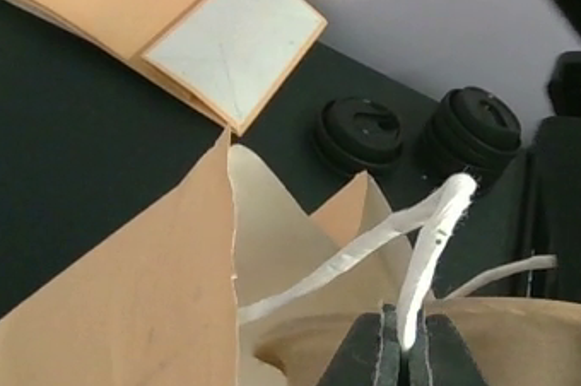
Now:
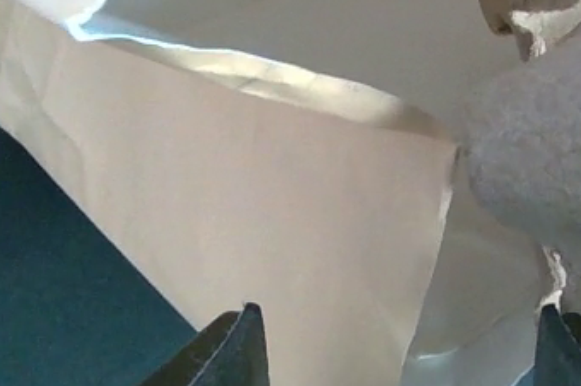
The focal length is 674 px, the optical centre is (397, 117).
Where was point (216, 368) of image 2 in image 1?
on the gripper
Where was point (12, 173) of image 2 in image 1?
out of view
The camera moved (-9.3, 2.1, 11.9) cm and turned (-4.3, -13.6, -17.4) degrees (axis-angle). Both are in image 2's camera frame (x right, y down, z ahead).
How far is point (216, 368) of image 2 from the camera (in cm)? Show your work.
In image 1: it moves with the camera, so can't triangulate
Estimated depth ≈ 7.5 cm
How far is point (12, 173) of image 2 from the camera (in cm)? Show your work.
In image 1: out of view, so can't triangulate
Estimated depth ≈ 28.5 cm
